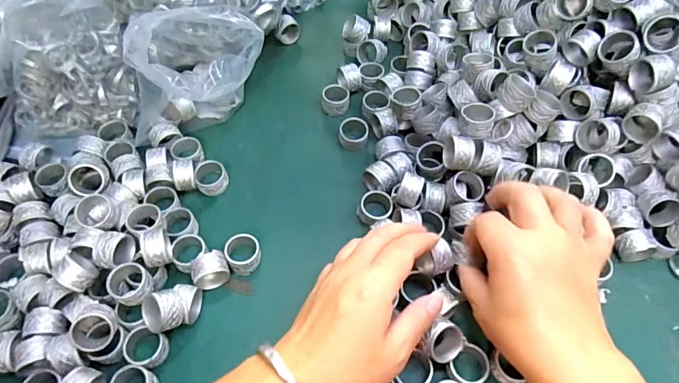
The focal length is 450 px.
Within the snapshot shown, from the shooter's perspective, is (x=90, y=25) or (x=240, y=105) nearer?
(x=90, y=25)

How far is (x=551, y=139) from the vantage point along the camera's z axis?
0.380 m

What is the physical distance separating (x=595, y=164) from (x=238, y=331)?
1.062 ft

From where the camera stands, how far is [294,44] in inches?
19.95

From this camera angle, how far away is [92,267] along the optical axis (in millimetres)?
338

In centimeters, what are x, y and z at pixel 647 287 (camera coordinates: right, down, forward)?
(24.4, 7.6, 35.5)

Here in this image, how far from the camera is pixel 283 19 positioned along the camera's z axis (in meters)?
0.485

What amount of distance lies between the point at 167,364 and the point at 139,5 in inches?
12.05

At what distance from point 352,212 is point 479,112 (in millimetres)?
134

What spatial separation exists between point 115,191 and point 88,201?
0.091 feet

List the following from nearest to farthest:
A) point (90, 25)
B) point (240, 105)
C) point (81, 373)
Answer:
point (81, 373)
point (90, 25)
point (240, 105)

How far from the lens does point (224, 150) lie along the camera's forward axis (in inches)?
16.70

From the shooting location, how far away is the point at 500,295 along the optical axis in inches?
10.68

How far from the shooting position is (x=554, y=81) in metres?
0.371

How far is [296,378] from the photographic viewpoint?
245mm

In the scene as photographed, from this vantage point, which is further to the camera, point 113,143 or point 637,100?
point 113,143

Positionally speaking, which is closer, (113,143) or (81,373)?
(81,373)

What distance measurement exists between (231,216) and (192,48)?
175 mm

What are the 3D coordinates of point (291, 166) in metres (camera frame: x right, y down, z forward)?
(-0.045, -0.024, 0.418)

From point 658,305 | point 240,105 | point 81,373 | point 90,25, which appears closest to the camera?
point 81,373

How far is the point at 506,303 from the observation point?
268 millimetres

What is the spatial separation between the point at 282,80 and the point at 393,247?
0.834 ft

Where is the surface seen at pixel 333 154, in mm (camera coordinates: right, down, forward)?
(-6, -35, 425)
